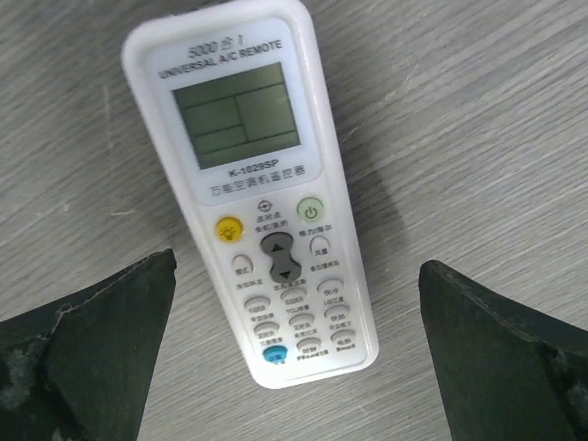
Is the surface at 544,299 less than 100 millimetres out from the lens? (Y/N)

N

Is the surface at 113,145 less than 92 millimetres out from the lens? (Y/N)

N

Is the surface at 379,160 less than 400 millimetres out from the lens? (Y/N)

Y

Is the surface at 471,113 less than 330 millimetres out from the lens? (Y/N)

Y

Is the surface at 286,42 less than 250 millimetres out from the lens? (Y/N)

Y

